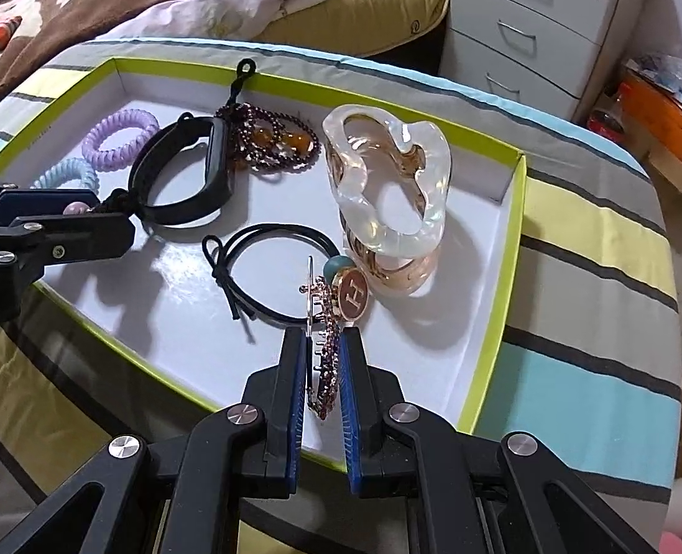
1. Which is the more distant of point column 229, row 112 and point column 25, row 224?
My answer is point column 229, row 112.
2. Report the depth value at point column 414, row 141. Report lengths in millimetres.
Somewhere near 151 mm.
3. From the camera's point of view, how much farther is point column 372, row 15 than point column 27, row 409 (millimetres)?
That's about 562 mm.
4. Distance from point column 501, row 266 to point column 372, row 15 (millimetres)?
Roughly 779 mm in a straight line.
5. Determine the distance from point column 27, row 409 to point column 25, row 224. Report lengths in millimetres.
It's about 89 mm.
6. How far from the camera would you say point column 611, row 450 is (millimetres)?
Around 121 mm.
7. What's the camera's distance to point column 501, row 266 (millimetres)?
The camera is 138 mm from point column 501, row 266.
